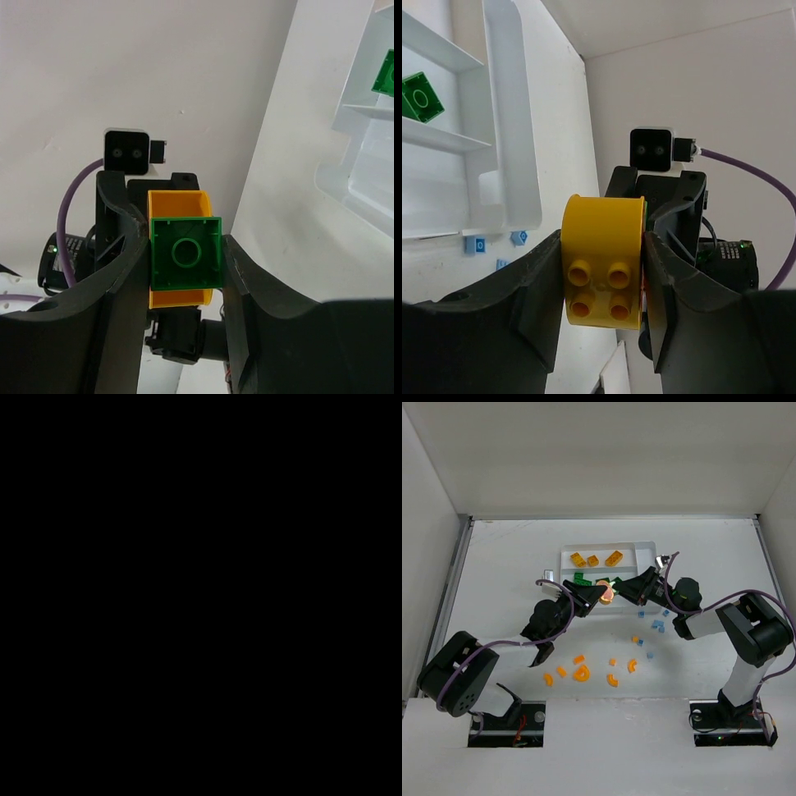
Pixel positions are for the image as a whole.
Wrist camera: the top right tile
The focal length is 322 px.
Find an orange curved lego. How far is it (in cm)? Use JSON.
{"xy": [603, 259], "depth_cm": 12.7}
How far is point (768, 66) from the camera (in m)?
0.74
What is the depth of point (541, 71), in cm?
52.9
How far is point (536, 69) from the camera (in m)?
0.51
